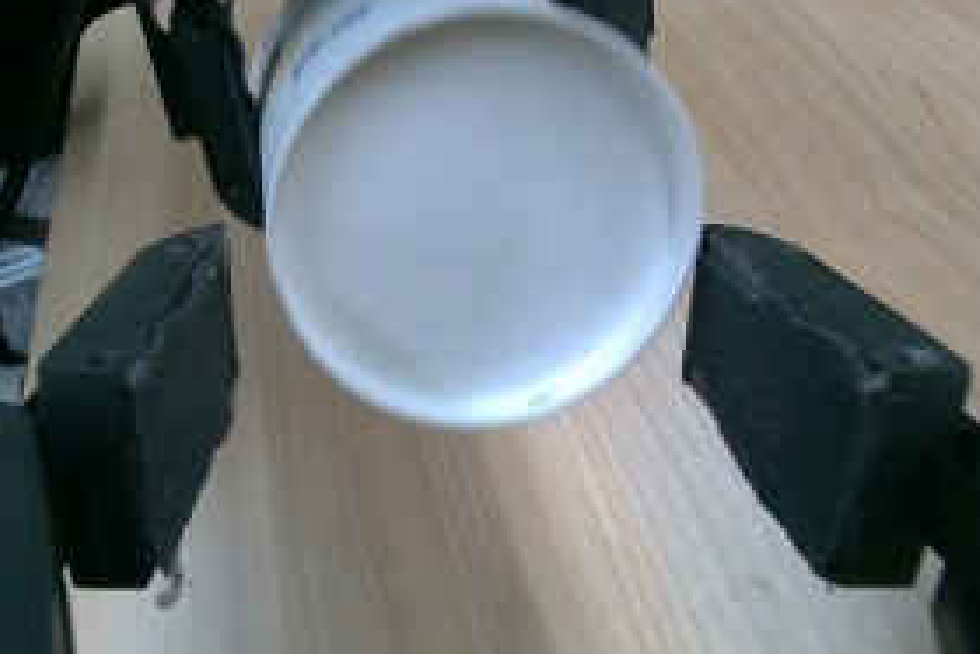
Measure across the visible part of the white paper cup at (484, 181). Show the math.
Real size ≈ 5.4 cm
Edge pixels: (267, 200), (699, 163)
Apparent size = sqrt((699 - 267)^2 + (200 - 163)^2) = 434 px
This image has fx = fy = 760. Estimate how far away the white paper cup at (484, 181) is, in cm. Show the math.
Distance from the camera = focal length * real size / apparent size = 760 * 5.4 / 434 = 9.5 cm
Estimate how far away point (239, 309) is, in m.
0.280
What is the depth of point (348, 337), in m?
0.097
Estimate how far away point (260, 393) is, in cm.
25.3
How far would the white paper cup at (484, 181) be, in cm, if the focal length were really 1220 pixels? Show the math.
Distance from the camera = focal length * real size / apparent size = 1220 * 5.4 / 434 = 15.2 cm
